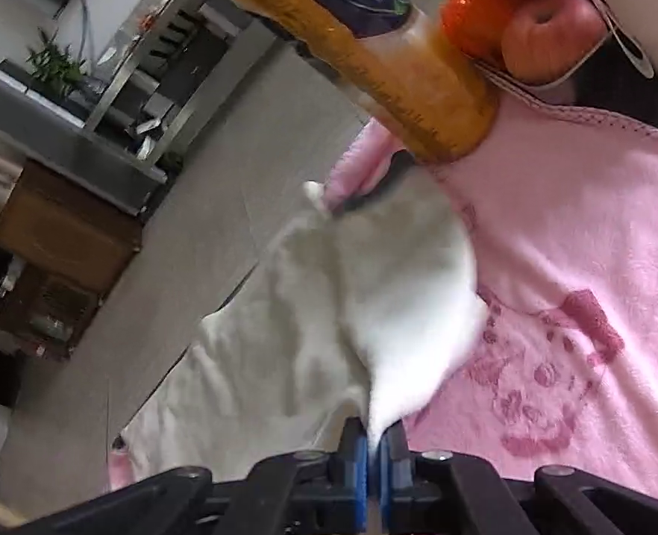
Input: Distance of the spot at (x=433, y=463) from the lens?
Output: 9.9 centimeters
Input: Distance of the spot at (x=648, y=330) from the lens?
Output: 24.3 centimeters
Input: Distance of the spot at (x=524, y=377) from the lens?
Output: 28.8 centimeters
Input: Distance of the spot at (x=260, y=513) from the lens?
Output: 7.6 centimeters
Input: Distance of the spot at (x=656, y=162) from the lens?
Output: 27.8 centimeters
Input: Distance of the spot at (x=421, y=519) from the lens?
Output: 9.2 centimeters
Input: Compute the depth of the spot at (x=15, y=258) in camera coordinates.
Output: 219.0 centimeters
